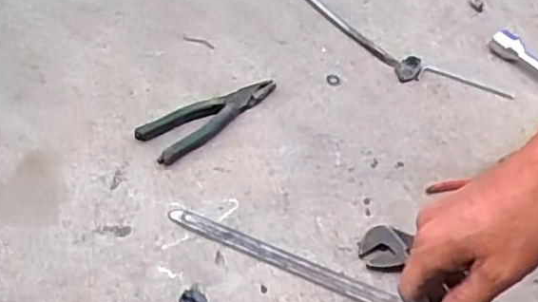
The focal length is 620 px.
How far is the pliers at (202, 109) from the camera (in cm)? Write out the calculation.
Edge pixels: (138, 140), (274, 81)
Physical size across the line of sight ≈ 18.1 cm
Apparent size = √((274 − 138)² + (140 − 81)²) = 148 px
Depth = focal length × physical size / apparent size = 620 × 18.1 / 148 = 75.8 cm
